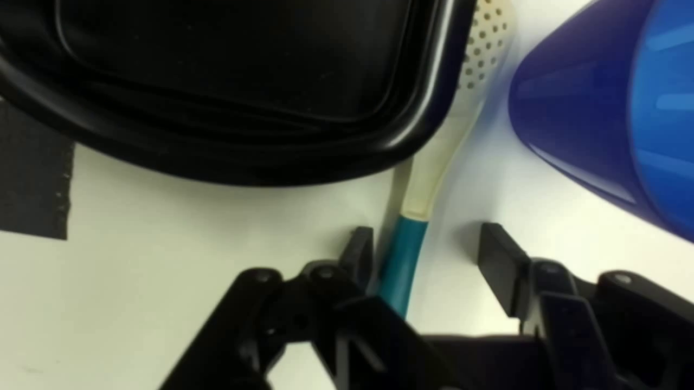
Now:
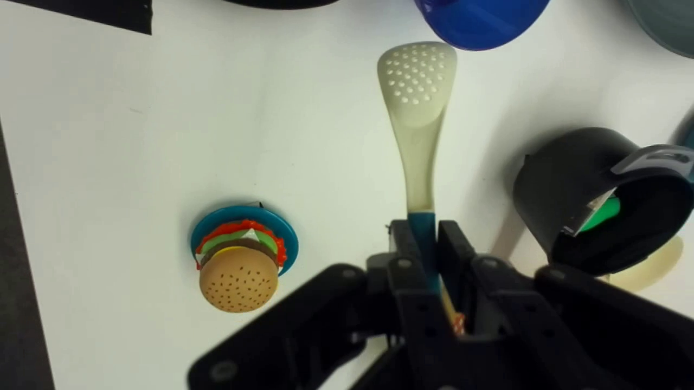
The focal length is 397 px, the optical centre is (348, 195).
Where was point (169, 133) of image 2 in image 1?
out of view
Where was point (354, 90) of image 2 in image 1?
[437, 310]
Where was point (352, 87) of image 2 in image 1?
[434, 306]
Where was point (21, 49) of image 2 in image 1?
out of view
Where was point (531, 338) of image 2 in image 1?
on the gripper
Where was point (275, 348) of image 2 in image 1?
on the gripper
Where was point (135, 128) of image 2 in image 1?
out of view
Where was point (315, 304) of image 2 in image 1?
on the gripper
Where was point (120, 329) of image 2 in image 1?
out of view
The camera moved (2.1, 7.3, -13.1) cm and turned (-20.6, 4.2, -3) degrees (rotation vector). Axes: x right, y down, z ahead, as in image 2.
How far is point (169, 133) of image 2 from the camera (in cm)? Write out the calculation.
In image 1: out of view, so can't triangulate
Depth ~ 32.4 cm
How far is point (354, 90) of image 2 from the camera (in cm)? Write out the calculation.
In image 1: (437, 310)
Lens distortion: small
With the camera's turn undone = (437, 310) rotated by (20.6, -4.2, 3) degrees = (402, 167)
Disparity in y = 167 - 90 = 77 px
Pixels from centre = 167 - 195 = -28 px
Depth = (focal length * move down - pixels from centre * move ahead) / disparity = (397 * 7.3 - (-28) * (-13.1)) / 77 = (2898.1 - 366.8) / 77 = 2531.3 / 77 = 32.9 cm
